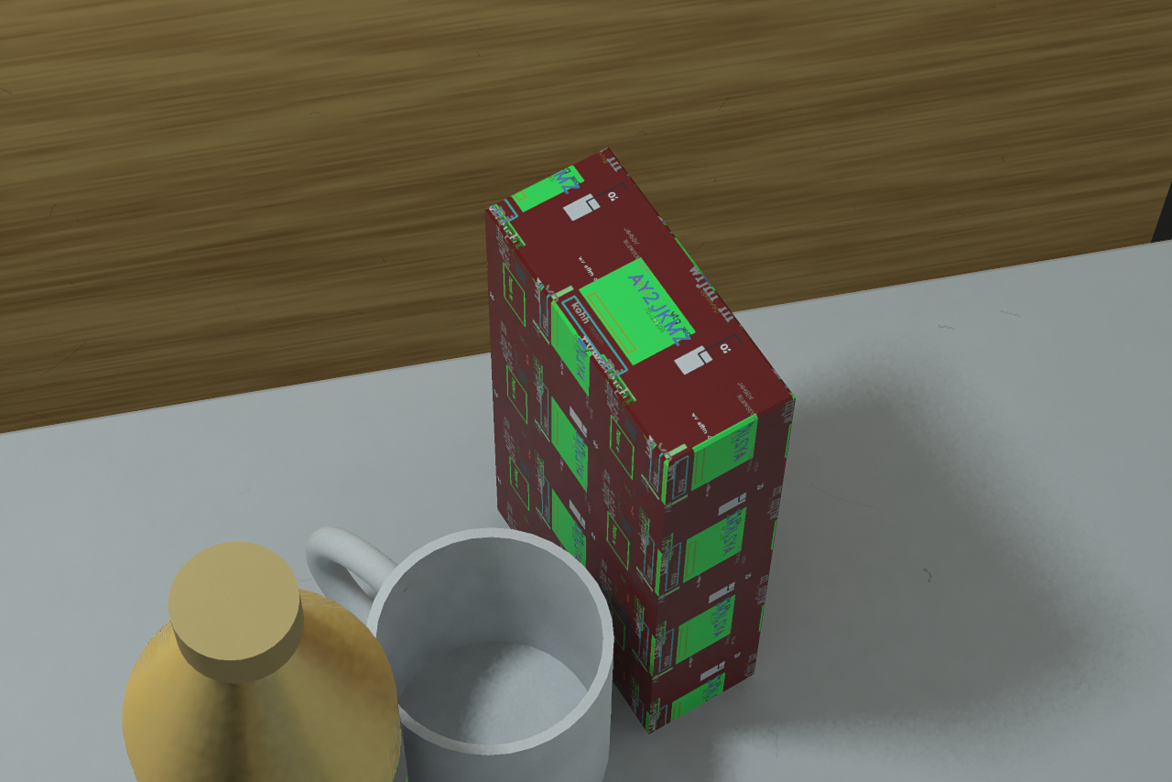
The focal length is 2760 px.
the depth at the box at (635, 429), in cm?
69.7

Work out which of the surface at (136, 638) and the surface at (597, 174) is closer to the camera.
surface at (597, 174)

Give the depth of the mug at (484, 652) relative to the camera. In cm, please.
84.7

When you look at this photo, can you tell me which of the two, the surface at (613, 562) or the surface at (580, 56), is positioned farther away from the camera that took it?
surface at (580, 56)

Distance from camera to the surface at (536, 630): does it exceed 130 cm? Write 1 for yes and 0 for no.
0

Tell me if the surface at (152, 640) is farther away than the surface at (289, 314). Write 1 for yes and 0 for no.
0

